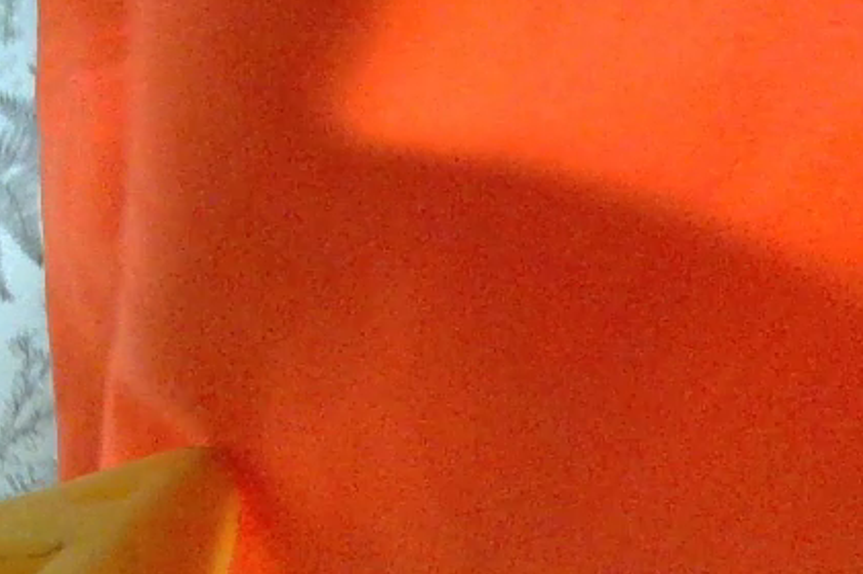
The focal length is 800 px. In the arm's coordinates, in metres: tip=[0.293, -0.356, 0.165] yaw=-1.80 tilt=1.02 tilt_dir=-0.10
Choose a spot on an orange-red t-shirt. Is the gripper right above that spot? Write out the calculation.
Orange-red t-shirt: at (669, 314)
Where the gripper would land: (526, 482)
Error right in the picture ≈ 0.019 m
Error up in the picture ≈ 0.016 m
Picture right, in the arm's axes = (cos(yaw), sin(yaw)) = (cos(-1.80), sin(-1.80)) = (-0.227, -0.974)
Picture up, in the arm's axes = (-sin(yaw), cos(yaw)) = (0.974, -0.227)
Move = error right × picture right + error up × picture up = 0.019 × (-0.227, -0.974) + 0.016 × (0.974, -0.227) = (0.011, -0.022) m
New position = tip + move = (0.293, -0.356) + (0.011, -0.022) = (0.304, -0.378) m
Length of the move = √(0.011² + (-0.022)²) = 0.025 m
Lined up (within 0.02 m)? 0.025 ≥ 0.02, so no
